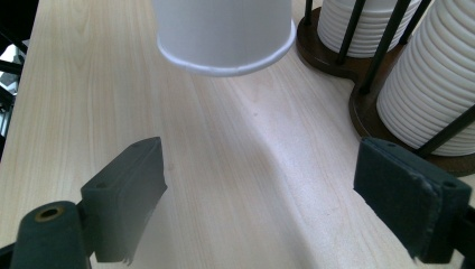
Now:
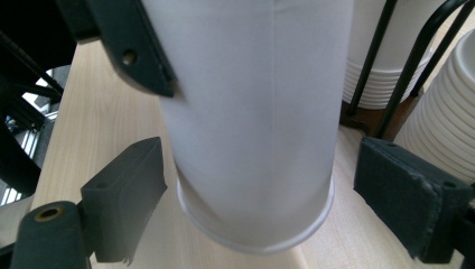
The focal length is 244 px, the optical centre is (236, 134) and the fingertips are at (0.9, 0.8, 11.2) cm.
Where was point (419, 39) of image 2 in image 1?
out of view
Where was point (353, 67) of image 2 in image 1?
[342, 9]
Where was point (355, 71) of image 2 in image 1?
[345, 14]
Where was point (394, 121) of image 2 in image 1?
[383, 68]
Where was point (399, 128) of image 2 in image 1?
[388, 75]
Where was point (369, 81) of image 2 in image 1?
[359, 25]
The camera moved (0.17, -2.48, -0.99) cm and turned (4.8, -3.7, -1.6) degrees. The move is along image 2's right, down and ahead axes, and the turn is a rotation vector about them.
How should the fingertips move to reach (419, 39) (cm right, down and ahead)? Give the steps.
Same point in image 1: out of view, so can't triangulate
Estimated depth: about 13.0 cm
Right of the camera: about 9.9 cm
Down from the camera: about -5.1 cm
Offset = (right, down, depth) - fingertips = (9.9, -5.1, 13.0) - (0.9, 0.8, 11.2) = (9.0, -5.9, 1.8) cm
If I closed now, would that point be between the fingertips? no
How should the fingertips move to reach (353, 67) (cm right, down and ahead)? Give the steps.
Same point in image 1: (342, 9)
Lens distortion: small
Without the rotation = (342, 9) rotated by (-4.8, 3.7, 1.6) degrees = (360, 34)
Shift in y = 34 - 67 = -33 px
Pixels from centre = 34 - 134 = -100 px
Depth = (focal length * move down - pixels from centre * move ahead) / shift = (244 * (-2.48) - (-100) * (-0.99)) / (-33) = (-605.12 - 99) / (-33) = -704.12 / (-33) = 21.3 cm
Right of the camera = (x - centre x) * depth / focal length = (353 - 236) * 21.3 / 244 = 10.2 cm
Down from the camera = (y - centre y) * depth / focal length = (67 - 134) * 21.3 / 244 = -5.8 cm
Offset = (right, down, depth) - fingertips = (10.2, -5.8, 21.3) - (0.9, 0.8, 11.2) = (9.3, -6.6, 10.1) cm
If I closed now, would that point be between the fingertips? no
